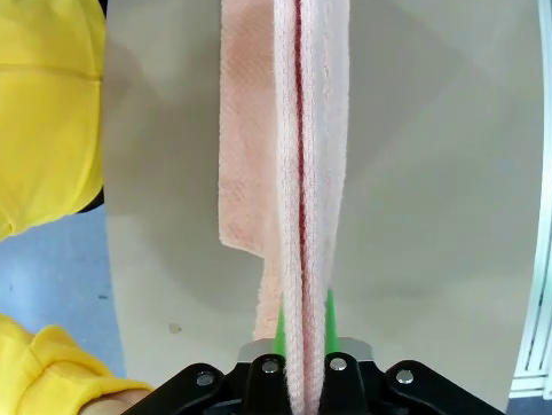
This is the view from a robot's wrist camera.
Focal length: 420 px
**Question:** Please report the distance between the lens and the spot at pixel column 388, row 335. I need it in cm. Use a full sentence.
**Answer:** The spot at pixel column 388, row 335 sits 52.2 cm from the camera.

**Question:** Figure out whether the spot at pixel column 360, row 181 or the spot at pixel column 103, row 341 is nearer the camera. Use a full sentence.
**Answer:** In this photo, of the spot at pixel column 103, row 341 and the spot at pixel column 360, row 181, the one closer to the camera is the spot at pixel column 360, row 181.

**Question:** So how far away from us is the spot at pixel column 468, row 111 in this picture (cm)? Use a full sentence.
**Answer:** From the viewpoint of this photo, the spot at pixel column 468, row 111 is 45.6 cm away.

**Question:** I want to know how far the spot at pixel column 219, row 164 is from the camera. I need it in cm. Use a full sentence.
**Answer:** The z-distance from the camera to the spot at pixel column 219, row 164 is 52.1 cm.

**Question:** From the camera, how far is the spot at pixel column 124, row 242 (cm)? Use a full sentence.
**Answer:** The depth of the spot at pixel column 124, row 242 is 58.1 cm.

**Question:** At what distance from the camera does the spot at pixel column 522, row 323 appear (cm)? Use a full sentence.
**Answer:** Measured from the camera, the spot at pixel column 522, row 323 is 47.9 cm away.

**Question:** How far does the spot at pixel column 468, row 111 sit from the spot at pixel column 522, row 323 (cm)? Use a full sentence.
**Answer:** Between the spot at pixel column 522, row 323 and the spot at pixel column 468, row 111, the distance is 29.4 cm.

